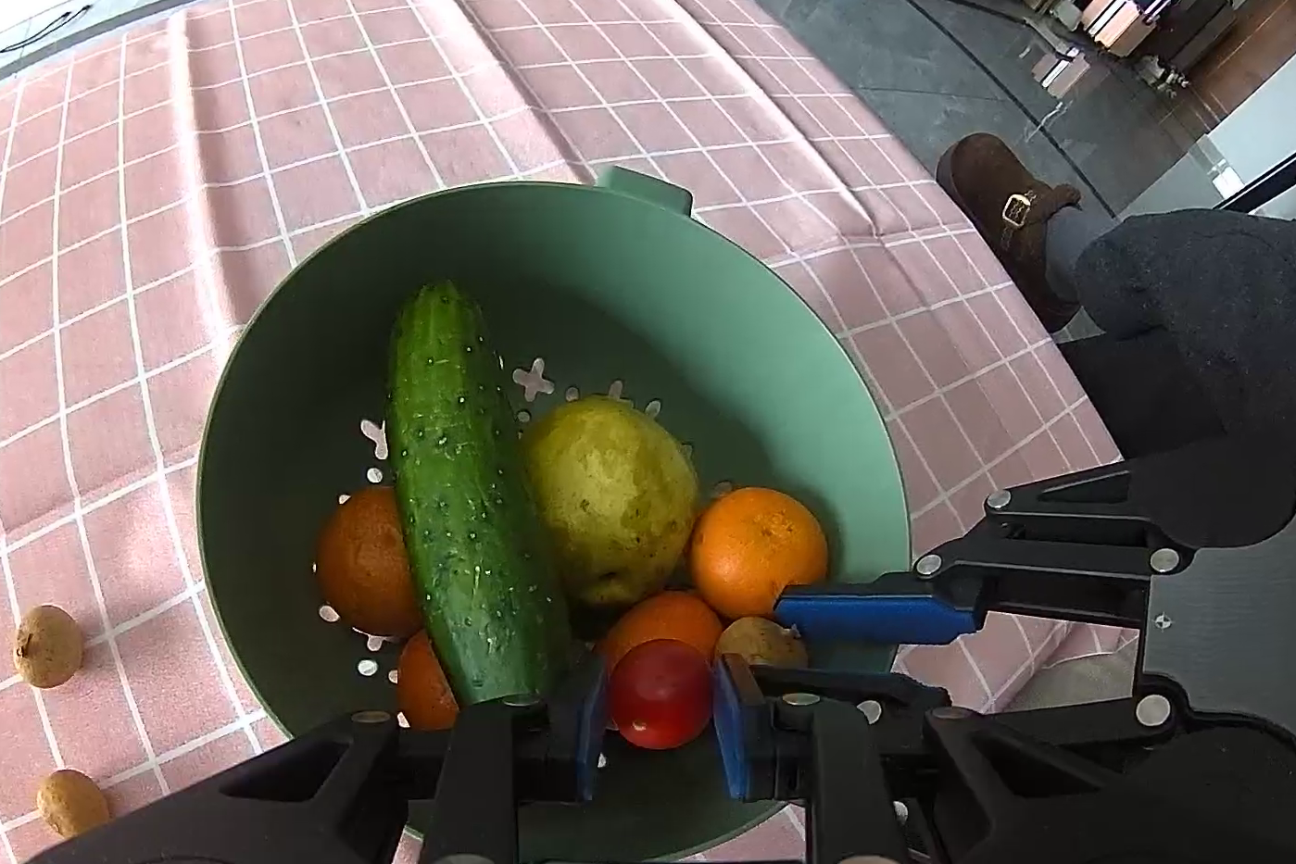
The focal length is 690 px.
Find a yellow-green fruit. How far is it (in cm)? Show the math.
Location: (615, 484)
Endpoints: (586, 398), (651, 593)
Size in pixels = sqrt((651 - 586)^2 + (593 - 398)^2) = 206 px
Physical size ≈ 6.2 cm
Distance = focal length * physical size / size in pixels = 690 * 6.2 / 206 = 20.8 cm
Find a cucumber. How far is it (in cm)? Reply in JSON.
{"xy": [471, 526], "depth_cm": 16.3}
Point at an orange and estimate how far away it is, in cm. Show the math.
Location: (759, 543)
Endpoints: (697, 589), (809, 512)
Size in pixels = sqrt((809 - 697)^2 + (589 - 512)^2) = 136 px
Physical size ≈ 4.2 cm
Distance = focal length * physical size / size in pixels = 690 * 4.2 / 136 = 21.3 cm
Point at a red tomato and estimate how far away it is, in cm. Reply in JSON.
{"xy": [661, 681], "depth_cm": 14.7}
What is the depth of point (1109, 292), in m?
0.410
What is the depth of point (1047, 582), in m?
0.143
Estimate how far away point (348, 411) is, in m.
0.212
